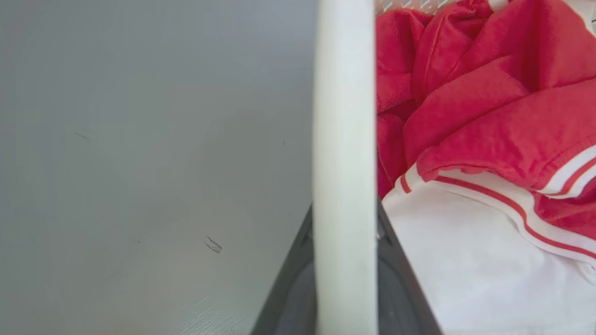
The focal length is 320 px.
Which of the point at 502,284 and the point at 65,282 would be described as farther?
the point at 65,282

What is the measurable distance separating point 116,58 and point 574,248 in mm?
364

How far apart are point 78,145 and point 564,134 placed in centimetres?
34.7

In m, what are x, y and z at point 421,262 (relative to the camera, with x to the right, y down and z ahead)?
(0.061, 0.047, 0.150)

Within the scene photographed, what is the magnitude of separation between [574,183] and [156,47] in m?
0.325

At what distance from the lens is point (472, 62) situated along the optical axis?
6.22 inches

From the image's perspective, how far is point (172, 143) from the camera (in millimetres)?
297

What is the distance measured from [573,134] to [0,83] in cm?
45.7

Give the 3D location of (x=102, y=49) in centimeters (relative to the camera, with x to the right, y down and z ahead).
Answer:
(-17.3, -10.5, 30.2)

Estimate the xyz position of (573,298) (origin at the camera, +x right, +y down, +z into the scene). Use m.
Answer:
(0.138, 0.066, 0.138)

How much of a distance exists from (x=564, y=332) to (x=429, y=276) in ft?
0.253

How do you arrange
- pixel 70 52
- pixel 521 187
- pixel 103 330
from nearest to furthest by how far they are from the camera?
pixel 521 187
pixel 103 330
pixel 70 52

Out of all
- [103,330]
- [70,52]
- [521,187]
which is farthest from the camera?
[70,52]

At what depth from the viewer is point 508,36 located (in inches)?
5.88

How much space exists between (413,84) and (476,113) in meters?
0.045

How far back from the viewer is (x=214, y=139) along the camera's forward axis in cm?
30.6

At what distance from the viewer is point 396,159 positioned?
0.554 feet

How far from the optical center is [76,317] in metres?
0.267

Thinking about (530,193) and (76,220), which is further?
(76,220)

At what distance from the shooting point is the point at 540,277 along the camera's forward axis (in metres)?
0.143

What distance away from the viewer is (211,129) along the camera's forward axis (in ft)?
1.015

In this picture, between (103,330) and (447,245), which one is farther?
(103,330)

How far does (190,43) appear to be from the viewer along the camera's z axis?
0.324 m
